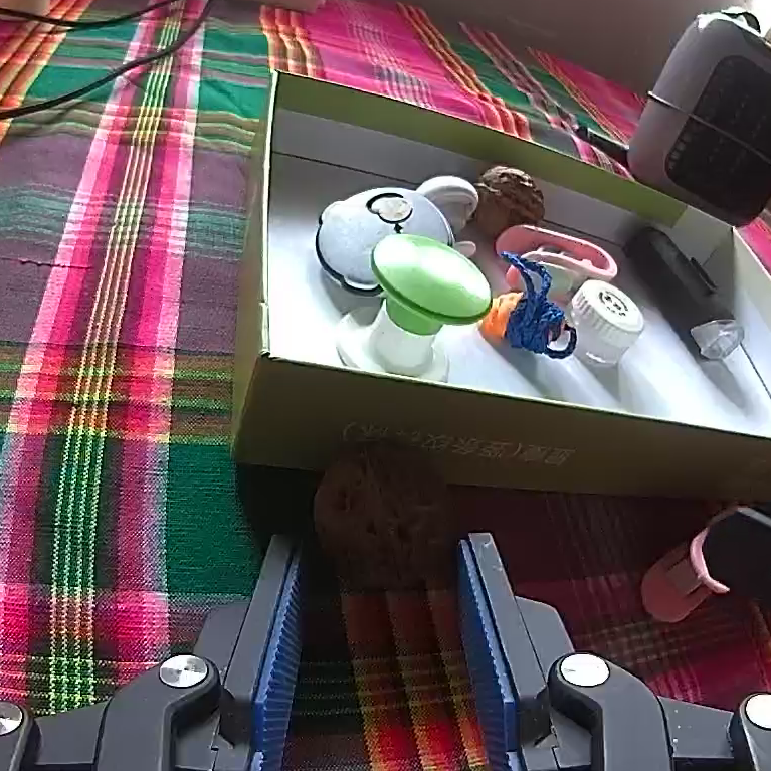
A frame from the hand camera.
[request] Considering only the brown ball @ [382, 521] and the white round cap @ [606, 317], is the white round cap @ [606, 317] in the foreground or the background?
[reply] The background.
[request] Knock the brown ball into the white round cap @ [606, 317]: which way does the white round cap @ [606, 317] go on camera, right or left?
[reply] Right.
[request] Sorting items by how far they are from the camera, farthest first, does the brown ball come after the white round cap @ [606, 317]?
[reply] Yes.
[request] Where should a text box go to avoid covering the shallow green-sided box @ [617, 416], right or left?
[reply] Left.
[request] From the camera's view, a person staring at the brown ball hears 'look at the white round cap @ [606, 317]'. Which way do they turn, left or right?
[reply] Right.
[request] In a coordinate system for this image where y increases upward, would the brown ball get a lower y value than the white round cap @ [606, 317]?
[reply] Yes.
